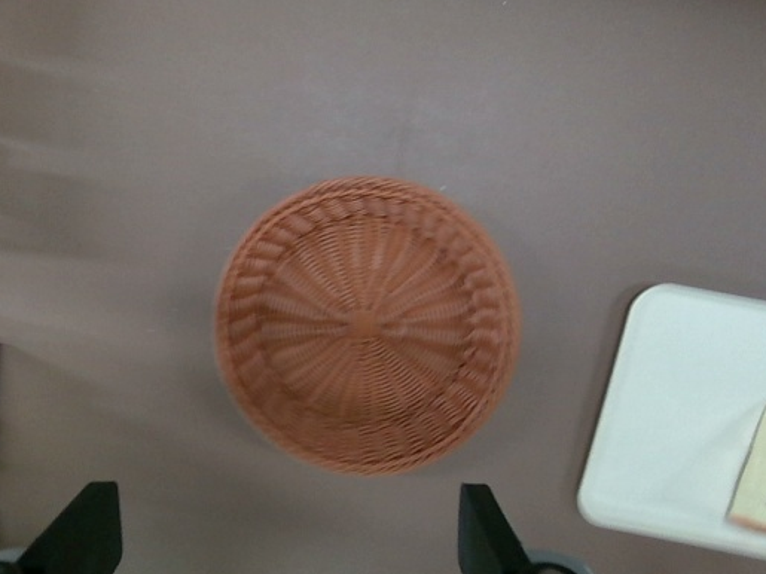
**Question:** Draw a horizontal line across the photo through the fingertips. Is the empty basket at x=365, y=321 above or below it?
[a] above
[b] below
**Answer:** [a] above

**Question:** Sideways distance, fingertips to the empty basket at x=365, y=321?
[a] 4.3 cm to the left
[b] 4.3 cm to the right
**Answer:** [b] 4.3 cm to the right

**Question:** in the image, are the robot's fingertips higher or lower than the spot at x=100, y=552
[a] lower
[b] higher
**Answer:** [b] higher

